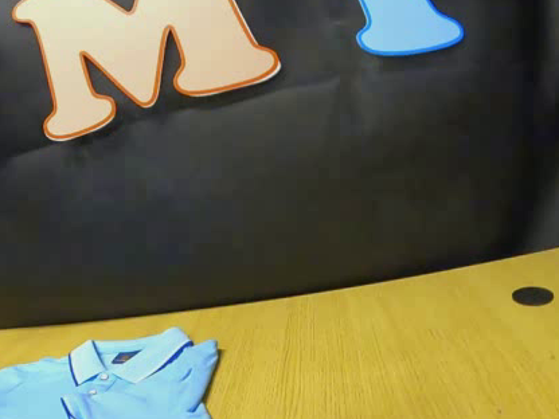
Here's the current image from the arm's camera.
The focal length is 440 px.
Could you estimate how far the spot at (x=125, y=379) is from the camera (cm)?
42.3 cm, roughly.
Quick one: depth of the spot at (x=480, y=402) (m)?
Roughly 0.302 m from the viewpoint.
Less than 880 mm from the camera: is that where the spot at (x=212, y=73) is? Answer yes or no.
Yes
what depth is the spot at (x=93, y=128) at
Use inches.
About 22.4 in from the camera.
